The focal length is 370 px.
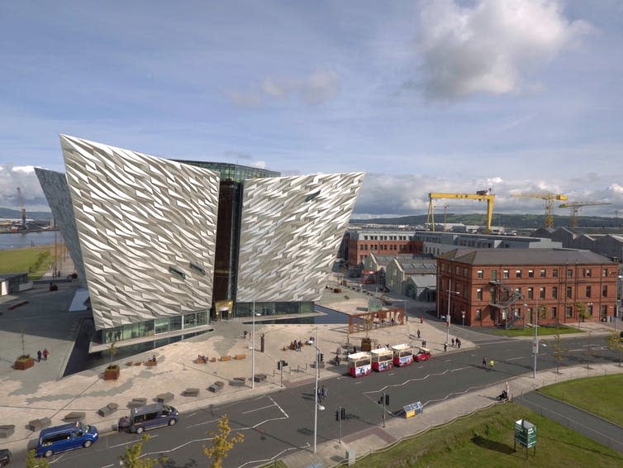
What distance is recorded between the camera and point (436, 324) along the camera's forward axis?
65.6 m

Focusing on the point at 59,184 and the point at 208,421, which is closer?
the point at 208,421

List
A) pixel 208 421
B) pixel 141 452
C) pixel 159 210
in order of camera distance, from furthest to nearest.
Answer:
pixel 159 210 → pixel 208 421 → pixel 141 452

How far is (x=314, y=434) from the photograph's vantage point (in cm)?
2714

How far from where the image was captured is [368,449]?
87.8ft

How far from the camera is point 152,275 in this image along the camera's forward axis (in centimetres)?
5012

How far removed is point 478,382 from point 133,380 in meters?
36.6

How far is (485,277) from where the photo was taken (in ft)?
216

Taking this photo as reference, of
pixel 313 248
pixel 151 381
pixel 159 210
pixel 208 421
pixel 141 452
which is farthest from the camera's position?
pixel 313 248

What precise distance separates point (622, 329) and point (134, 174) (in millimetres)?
81504

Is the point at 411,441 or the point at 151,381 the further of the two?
the point at 151,381

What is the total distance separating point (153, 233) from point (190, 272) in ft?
28.6

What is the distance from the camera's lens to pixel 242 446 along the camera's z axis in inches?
1061

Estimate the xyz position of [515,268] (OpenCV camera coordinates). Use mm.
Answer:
(36663, 6148, 66688)

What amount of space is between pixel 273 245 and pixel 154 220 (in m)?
19.5

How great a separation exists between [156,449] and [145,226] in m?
28.2

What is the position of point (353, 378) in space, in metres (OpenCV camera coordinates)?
(4.60, 15.90, 41.03)

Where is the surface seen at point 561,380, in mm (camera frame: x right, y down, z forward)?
(27487, 16129, 40906)

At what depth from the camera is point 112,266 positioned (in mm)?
46125

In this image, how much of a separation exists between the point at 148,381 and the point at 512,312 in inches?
2325

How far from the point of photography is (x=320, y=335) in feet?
190

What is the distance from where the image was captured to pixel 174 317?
56812 millimetres

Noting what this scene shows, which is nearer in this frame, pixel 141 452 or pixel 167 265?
pixel 141 452
